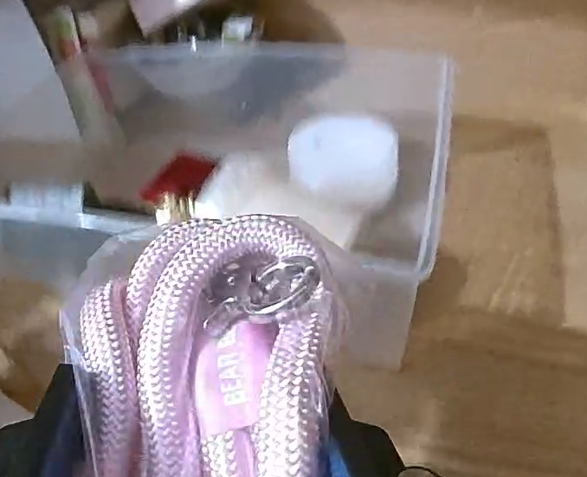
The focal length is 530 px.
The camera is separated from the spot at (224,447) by 10 cm.
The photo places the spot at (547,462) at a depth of 19 cm.
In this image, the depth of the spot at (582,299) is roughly 25 cm.
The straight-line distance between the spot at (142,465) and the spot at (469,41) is 39 cm.
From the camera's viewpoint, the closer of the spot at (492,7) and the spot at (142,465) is the spot at (142,465).
